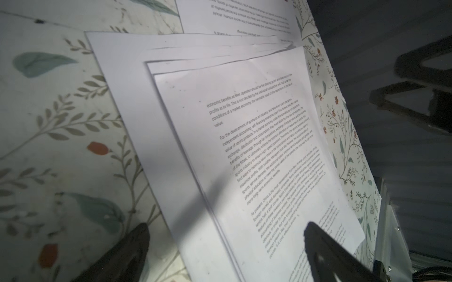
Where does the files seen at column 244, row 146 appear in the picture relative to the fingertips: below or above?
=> Above
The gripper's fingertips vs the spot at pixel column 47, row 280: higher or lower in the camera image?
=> Higher
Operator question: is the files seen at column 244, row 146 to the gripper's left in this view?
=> Nope
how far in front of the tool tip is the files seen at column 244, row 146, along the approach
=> 0.072 meters
